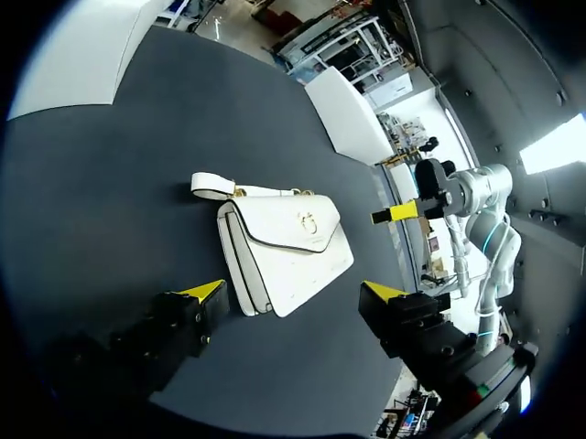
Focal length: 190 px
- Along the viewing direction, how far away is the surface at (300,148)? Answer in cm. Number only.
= 44.0
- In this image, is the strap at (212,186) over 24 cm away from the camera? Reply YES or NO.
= NO.
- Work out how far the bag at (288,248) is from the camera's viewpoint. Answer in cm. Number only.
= 22.5
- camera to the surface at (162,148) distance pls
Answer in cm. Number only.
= 19.5
